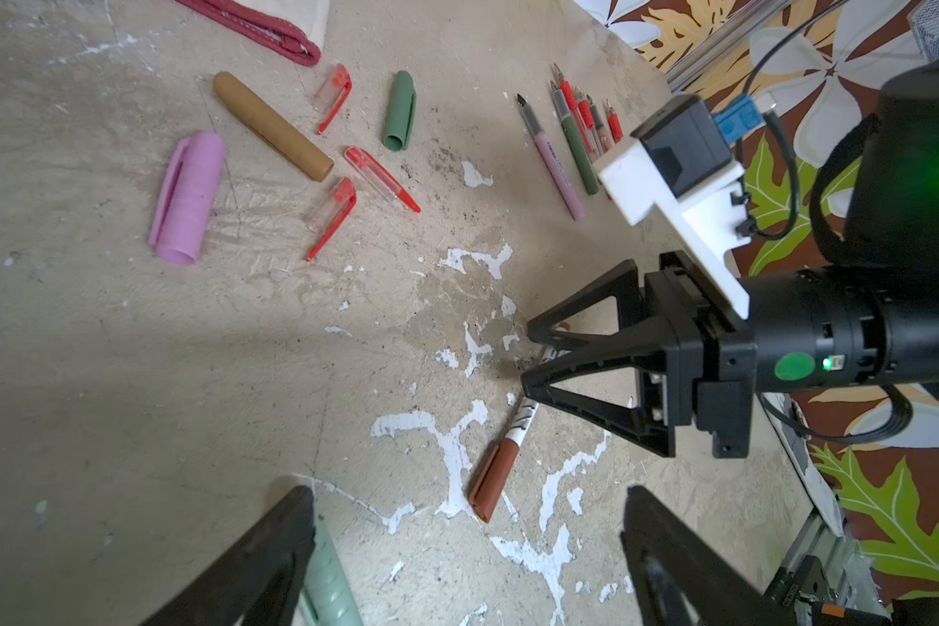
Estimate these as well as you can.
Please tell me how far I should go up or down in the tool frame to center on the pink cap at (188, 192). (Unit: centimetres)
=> Up 6.3 cm.
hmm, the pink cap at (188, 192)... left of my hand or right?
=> Left.
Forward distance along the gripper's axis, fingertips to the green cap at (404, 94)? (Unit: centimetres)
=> 20.4 cm.
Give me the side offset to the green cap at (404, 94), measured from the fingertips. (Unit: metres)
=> Left 0.043 m.
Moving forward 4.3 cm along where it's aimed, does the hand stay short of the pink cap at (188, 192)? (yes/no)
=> Yes.
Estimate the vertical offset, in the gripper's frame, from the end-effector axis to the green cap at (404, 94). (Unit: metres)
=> Up 0.102 m.
